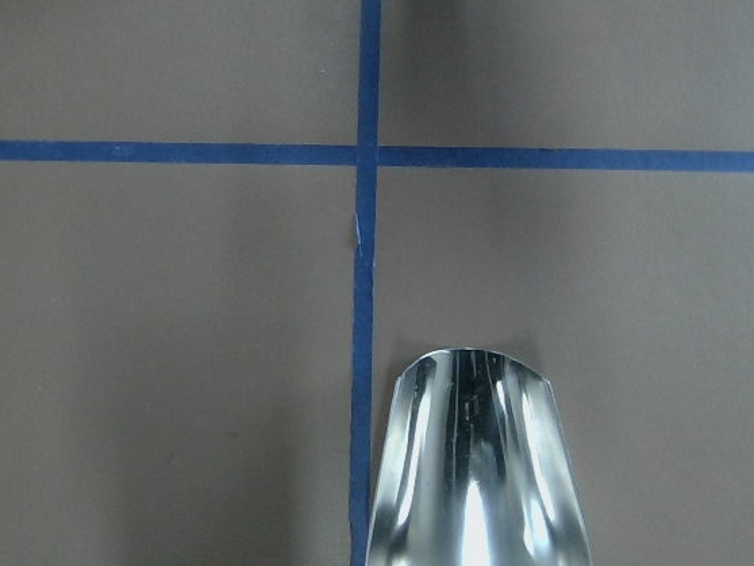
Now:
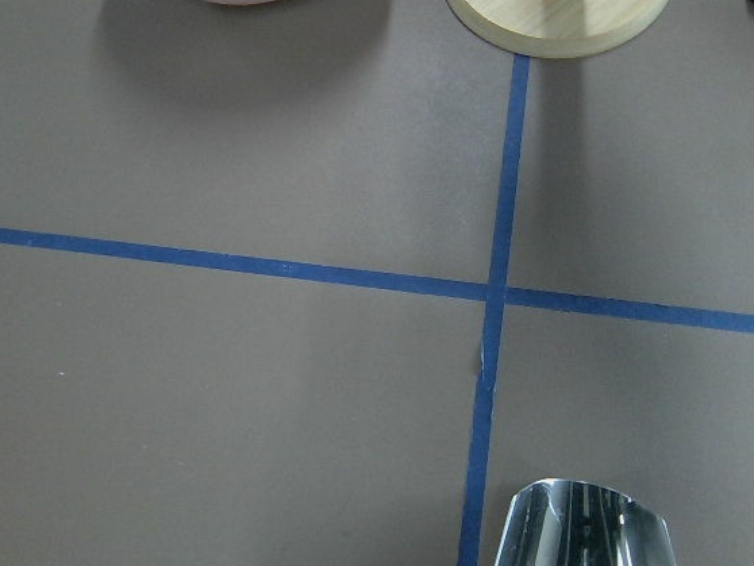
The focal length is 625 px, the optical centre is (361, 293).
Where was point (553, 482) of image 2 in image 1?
[440, 354]
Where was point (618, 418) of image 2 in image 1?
[503, 278]
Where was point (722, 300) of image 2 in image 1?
[609, 137]
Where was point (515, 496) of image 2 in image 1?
[403, 373]
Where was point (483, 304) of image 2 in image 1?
[353, 169]
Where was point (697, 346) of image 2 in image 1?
[584, 191]
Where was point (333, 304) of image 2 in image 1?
[183, 188]
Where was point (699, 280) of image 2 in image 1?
[585, 116]
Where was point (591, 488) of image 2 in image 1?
[477, 354]
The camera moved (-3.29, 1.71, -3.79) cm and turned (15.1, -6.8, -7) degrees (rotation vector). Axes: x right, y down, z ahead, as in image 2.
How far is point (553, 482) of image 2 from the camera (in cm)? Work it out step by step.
Match in image 1: (440, 354)
Lens distortion: small
With the camera's turn undone = (440, 354) rotated by (-15.1, 6.8, 7) degrees = (506, 547)
Parallax in y = 547 − 482 = 65 px
Pixels from centre = 547 − 293 = 254 px
Depth = (focal length × move down − pixels from centre × move ahead) / parallax = (625 × 1.71 − 254 × (-3.79)) / 65 = (1068.75 − (-962.66)) / 65 = 2031.41 / 65 = 31.3 cm
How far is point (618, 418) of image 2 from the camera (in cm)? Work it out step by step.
Match in image 1: (503, 278)
Lens distortion: small
With the camera's turn undone = (503, 278) rotated by (-15.1, 6.8, 7) degrees = (580, 472)
Parallax in y = 472 − 418 = 54 px
Pixels from centre = 472 − 293 = 179 px
Depth = (focal length × move down − pixels from centre × move ahead) / parallax = (625 × 1.71 − 179 × (-3.79)) / 54 = (1068.75 − (-678.41)) / 54 = 1747.16 / 54 = 32.4 cm
